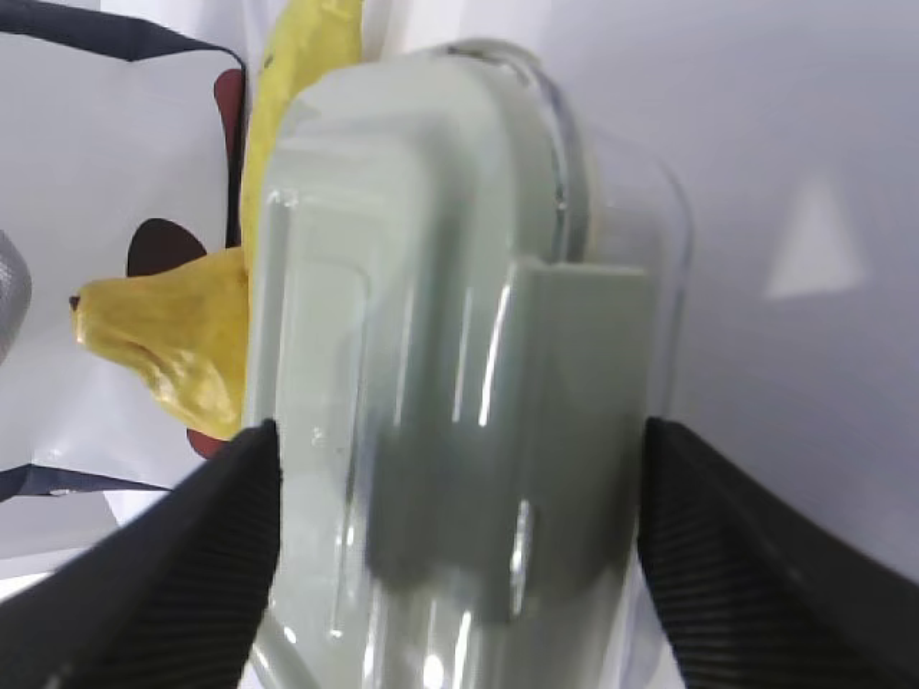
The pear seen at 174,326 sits 9.8 inches from the camera.
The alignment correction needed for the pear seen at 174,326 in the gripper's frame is 3.8 inches left and 1.3 inches down.
